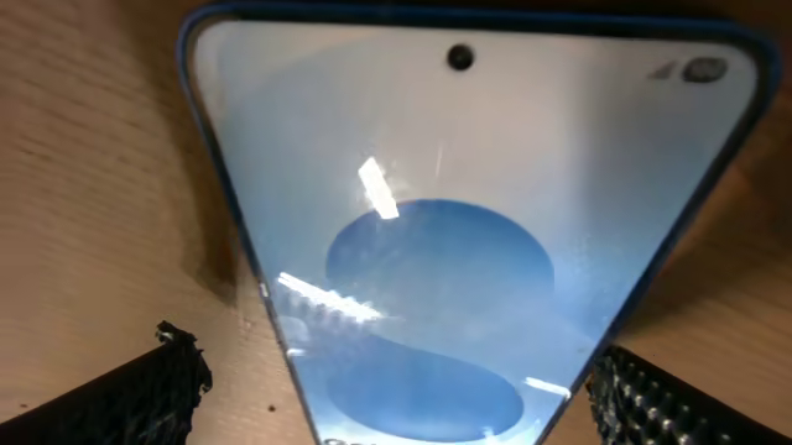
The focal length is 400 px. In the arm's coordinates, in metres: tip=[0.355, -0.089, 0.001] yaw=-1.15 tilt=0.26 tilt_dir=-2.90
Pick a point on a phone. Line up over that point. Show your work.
Phone: at (472, 155)
Where the gripper would land: (396, 348)
Gap right in the image ≈ 0.011 m
Gap up in the image ≈ 0.056 m
Image right, in the arm's axes = (cos(yaw), sin(yaw)) = (cos(-1.15), sin(-1.15)) = (0.408, -0.913)
Image up, in the arm's axes = (-sin(yaw), cos(yaw)) = (0.913, 0.408)
Move = gap right × image right + gap up × image up = 0.011 × (0.408, -0.913) + 0.056 × (0.913, 0.408) = (0.056, 0.013) m
New position = tip + move = (0.355, -0.089) + (0.056, 0.013) = (0.411, -0.076) m
Length of the move = √(0.056² + 0.013²) = 0.057 m
Lined up to begin with (within 0.02 m)? 0.057 ≥ 0.02, so no
